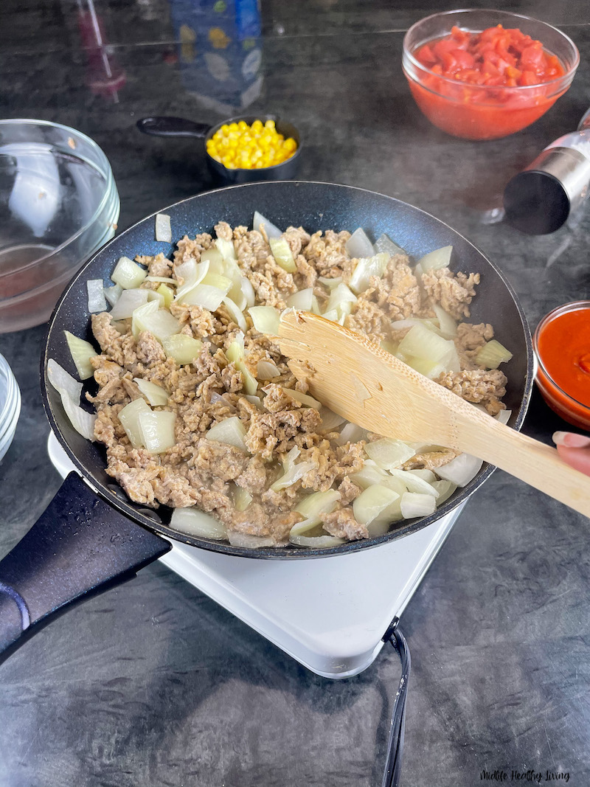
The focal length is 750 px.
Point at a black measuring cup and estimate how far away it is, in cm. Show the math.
Position in the image: (211, 130)
Edges: (137, 121), (297, 164)
Apparent size = √((297 − 137)² + (164 − 121)²) = 166 px
Actual size ≈ 13.5 cm
Distance from the camera = focal length × actual size ÷ apparent size = 750 × 13.5 ÷ 166 = 61.0 cm
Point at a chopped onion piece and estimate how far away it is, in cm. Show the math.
Position in the image: (426, 345)
Edges: (402, 339), (456, 353)
Apparent size = √((456 − 402)² + (353 − 339)²) = 56 px
Actual size ≈ 3.5 cm
Distance from the camera = focal length × actual size ÷ apparent size = 750 × 3.5 ÷ 56 = 46.9 cm
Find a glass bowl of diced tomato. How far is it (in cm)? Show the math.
Position in the image: (487, 70)
Edges: (403, 70), (575, 70)
Apparent size = 575 − 403 = 172 px
Actual size ≈ 14.7 cm
Distance from the camera = focal length × actual size ÷ apparent size = 750 × 14.7 ÷ 172 = 64.1 cm
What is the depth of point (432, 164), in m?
0.677
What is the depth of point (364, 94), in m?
0.748
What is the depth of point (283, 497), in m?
0.436
